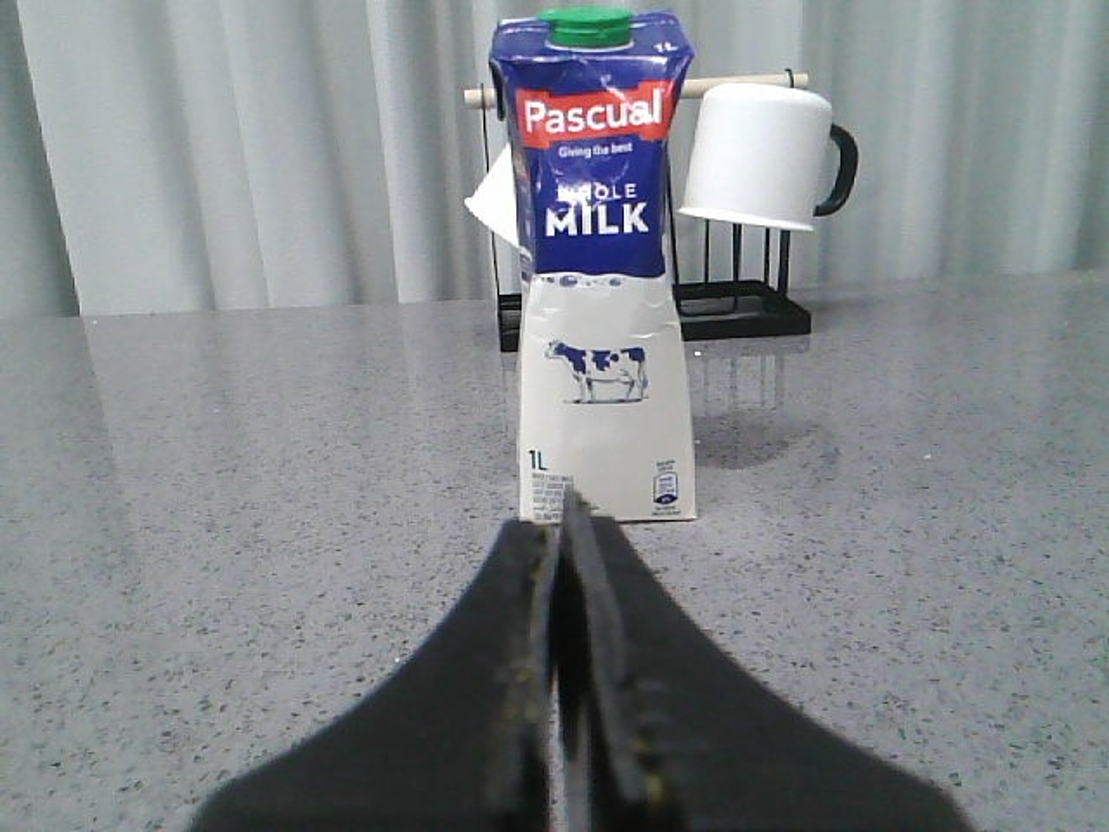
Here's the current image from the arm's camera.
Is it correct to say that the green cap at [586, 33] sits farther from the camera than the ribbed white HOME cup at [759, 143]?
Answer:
no
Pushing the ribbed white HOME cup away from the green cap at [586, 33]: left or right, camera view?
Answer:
right
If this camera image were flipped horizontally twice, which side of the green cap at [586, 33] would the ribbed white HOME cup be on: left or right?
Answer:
right
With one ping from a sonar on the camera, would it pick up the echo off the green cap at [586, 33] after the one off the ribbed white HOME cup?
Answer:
no
